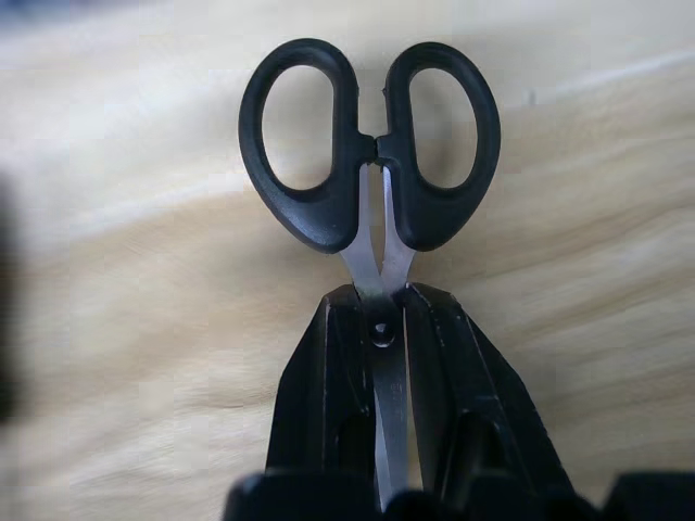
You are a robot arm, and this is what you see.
Q1. For the surface at (634, 429) and the black-handled scissors at (369, 147), how much farther from the camera is the first?
A1. 3.4 centimetres.

Q2. depth from camera for the surface at (572, 192)
A2. 14.2 centimetres.

Q3. Is the surface at (118, 439) nearer the camera than the surface at (344, 226), or is it the reverse?
A3. The surface at (344, 226).

Q4. Which is the more distant of the surface at (150, 145) and the surface at (125, 421)?
A4. The surface at (150, 145).

Q5. Give the depth of the surface at (588, 263) relative to the camera.
A5. 13.7 centimetres.

